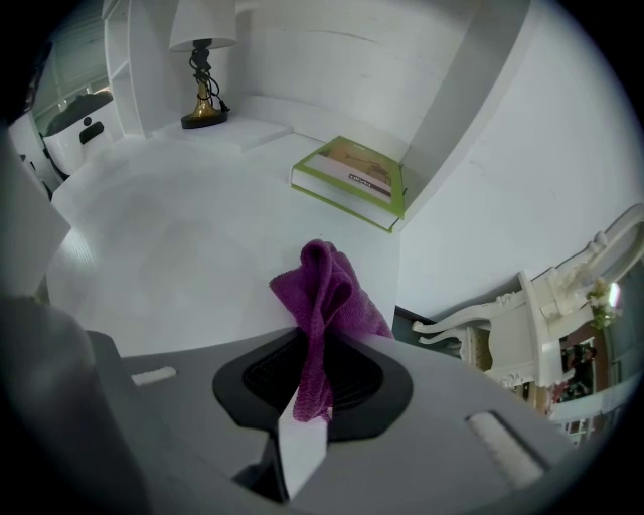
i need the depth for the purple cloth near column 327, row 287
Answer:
10.4cm.
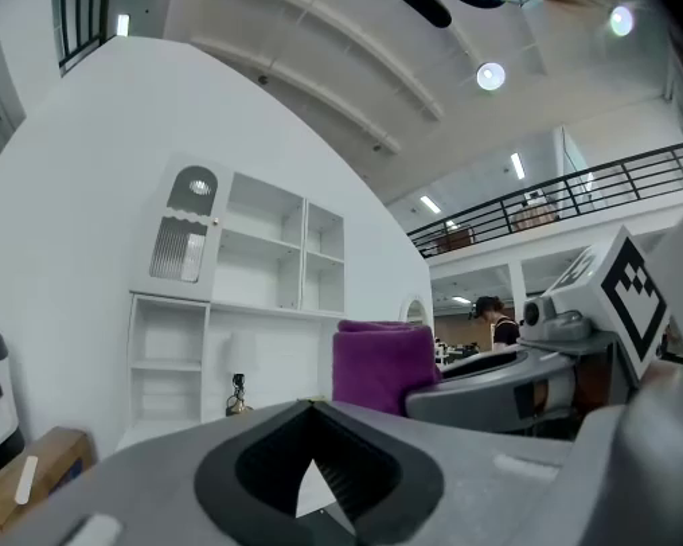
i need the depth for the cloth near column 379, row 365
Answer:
12.8cm.
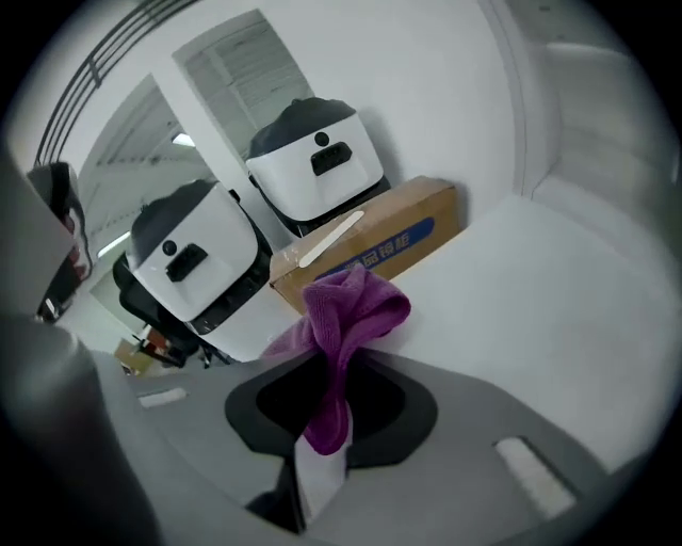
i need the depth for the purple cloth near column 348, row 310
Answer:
10.3cm.
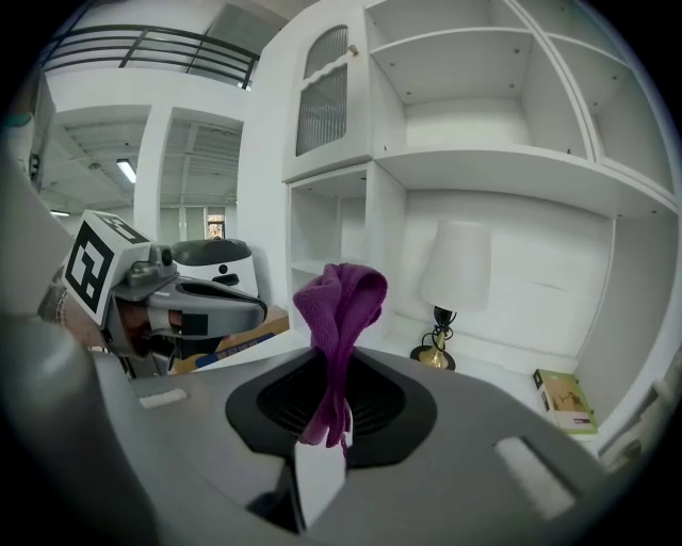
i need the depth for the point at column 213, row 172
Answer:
263.5cm.
